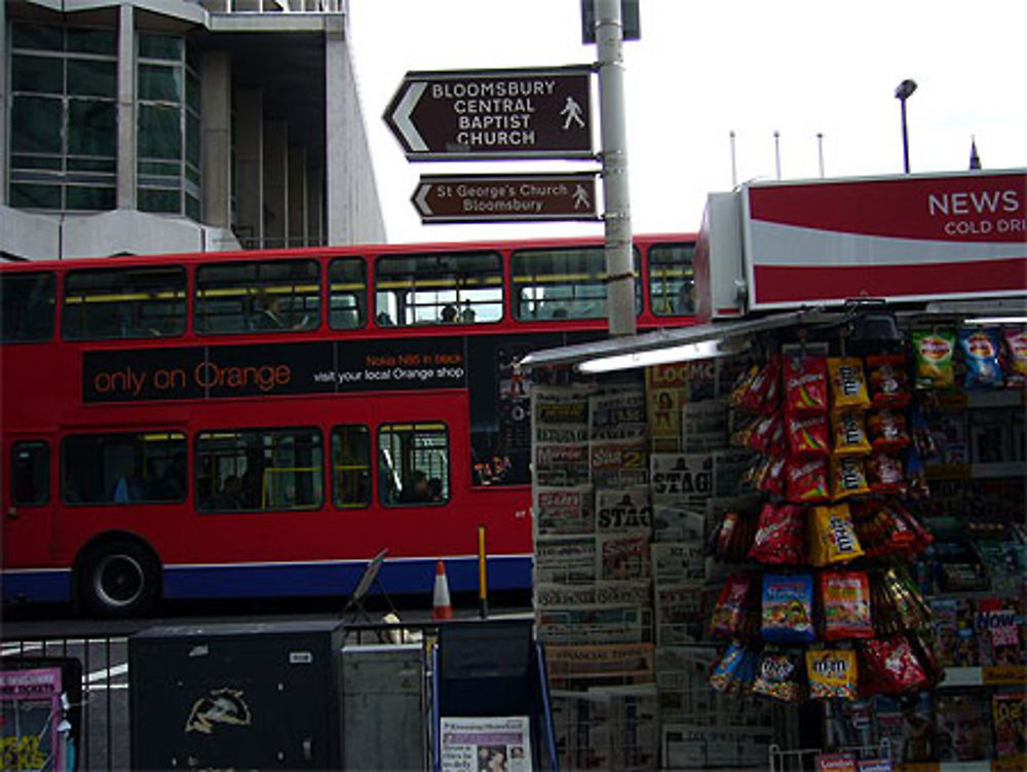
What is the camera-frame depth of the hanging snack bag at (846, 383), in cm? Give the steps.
Edges: (848, 357), (848, 409)
Physical span across the view ~ 23.4 cm
Span in the image = 409 - 357 = 52 px
Focal length ~ 970 px
Depth = focal length * physical span / span in the image = 970 * 23.4 / 52 = 436.5 cm
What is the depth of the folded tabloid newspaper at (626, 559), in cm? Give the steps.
Edges: (596, 556), (649, 556)
Physical span across the view ~ 29.2 cm
Span in the image = 649 - 596 = 53 px
Depth = focal length * physical span / span in the image = 970 * 29.2 / 53 = 534.4 cm
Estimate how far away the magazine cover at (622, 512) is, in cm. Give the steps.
Edges: (595, 509), (650, 509)
Physical span across the view ~ 30.9 cm
Span in the image = 650 - 595 = 55 px
Depth = focal length * physical span / span in the image = 970 * 30.9 / 55 = 545.0 cm
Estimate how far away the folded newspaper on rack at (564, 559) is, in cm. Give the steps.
Edges: (533, 559), (596, 559)
Physical span across the view ~ 35.3 cm
Span in the image = 596 - 533 = 63 px
Depth = focal length * physical span / span in the image = 970 * 35.3 / 63 = 543.5 cm
